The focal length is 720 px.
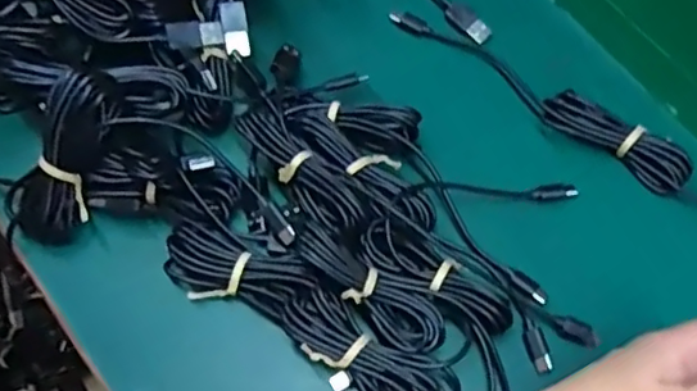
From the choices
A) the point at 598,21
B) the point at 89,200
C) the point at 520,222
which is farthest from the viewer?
the point at 598,21

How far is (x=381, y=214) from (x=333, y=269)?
4.0 cm

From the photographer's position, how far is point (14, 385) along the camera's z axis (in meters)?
0.868

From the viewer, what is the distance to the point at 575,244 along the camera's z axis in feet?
1.449

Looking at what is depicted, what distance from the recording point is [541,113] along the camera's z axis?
42.0 cm

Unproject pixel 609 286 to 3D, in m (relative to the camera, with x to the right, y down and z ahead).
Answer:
(0.167, 0.058, 0.441)

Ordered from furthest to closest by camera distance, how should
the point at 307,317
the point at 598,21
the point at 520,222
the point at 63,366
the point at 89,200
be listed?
the point at 63,366, the point at 598,21, the point at 520,222, the point at 89,200, the point at 307,317

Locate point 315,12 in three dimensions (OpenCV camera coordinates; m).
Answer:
(-0.019, -0.114, 0.459)

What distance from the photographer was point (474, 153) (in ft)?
1.491

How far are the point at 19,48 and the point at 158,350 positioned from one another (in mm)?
181

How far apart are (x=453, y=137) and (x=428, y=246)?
102 mm

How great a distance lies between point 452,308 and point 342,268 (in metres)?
0.061

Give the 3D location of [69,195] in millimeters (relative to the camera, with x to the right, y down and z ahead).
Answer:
(-143, 1, 400)

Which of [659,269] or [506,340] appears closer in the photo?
[506,340]

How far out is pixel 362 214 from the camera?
14.73 inches

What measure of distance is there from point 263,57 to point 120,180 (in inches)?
4.25

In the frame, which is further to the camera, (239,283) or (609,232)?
(609,232)

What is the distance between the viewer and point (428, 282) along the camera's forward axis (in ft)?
1.207

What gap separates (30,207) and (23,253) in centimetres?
3.0

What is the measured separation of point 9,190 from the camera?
405mm

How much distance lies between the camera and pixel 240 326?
43.4 cm

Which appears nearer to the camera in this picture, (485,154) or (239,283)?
(239,283)

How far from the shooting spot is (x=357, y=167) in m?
0.389
